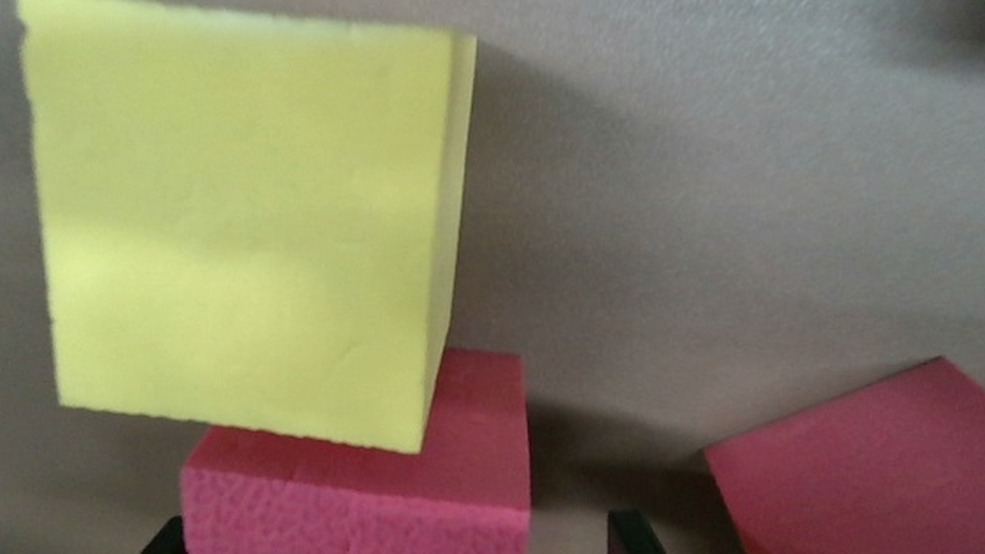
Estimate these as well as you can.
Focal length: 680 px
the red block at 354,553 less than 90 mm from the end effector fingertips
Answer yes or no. Yes
